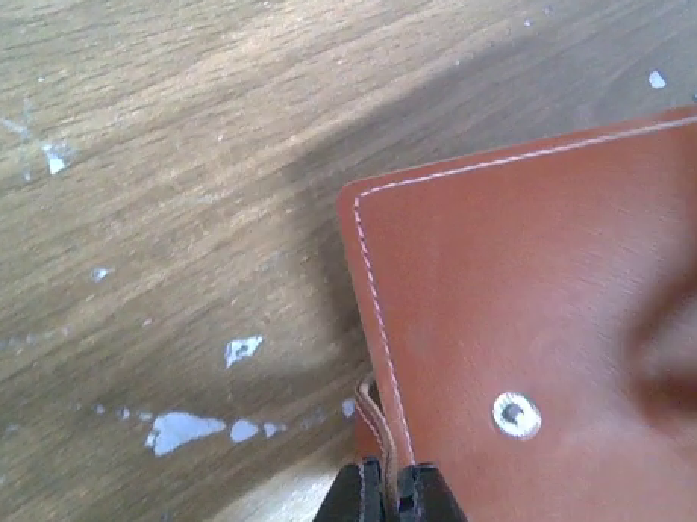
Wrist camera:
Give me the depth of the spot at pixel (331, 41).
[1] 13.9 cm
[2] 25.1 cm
1
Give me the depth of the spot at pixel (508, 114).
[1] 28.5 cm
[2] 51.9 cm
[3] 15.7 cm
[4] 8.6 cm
3
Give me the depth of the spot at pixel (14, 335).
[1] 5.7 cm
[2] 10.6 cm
2
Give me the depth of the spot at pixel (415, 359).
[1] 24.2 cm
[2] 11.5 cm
2
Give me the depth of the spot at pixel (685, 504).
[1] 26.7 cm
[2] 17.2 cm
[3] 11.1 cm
3
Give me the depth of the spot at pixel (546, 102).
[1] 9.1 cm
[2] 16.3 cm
2
